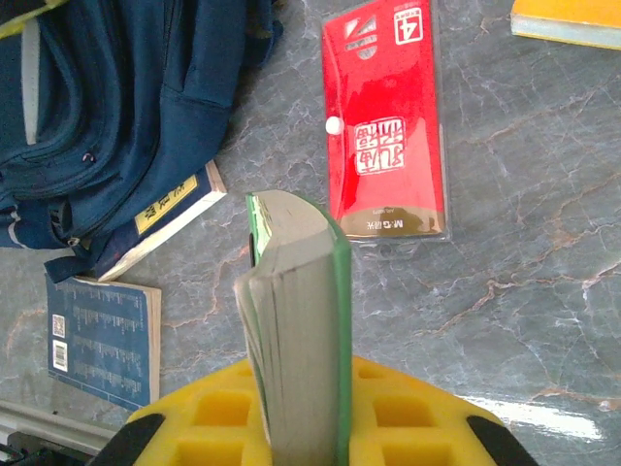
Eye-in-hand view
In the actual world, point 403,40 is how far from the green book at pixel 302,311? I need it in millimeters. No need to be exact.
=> approximately 247 mm
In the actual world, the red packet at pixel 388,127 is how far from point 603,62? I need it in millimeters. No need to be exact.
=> approximately 120 mm
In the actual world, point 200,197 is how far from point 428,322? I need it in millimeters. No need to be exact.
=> approximately 207 mm
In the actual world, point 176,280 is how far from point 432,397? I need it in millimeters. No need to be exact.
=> approximately 330 mm
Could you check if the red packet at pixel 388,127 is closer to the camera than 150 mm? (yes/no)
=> no
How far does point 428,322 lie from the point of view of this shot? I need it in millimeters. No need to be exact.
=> approximately 249 mm
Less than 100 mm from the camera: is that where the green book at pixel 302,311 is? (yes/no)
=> yes
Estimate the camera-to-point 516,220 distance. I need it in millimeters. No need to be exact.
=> approximately 224 mm
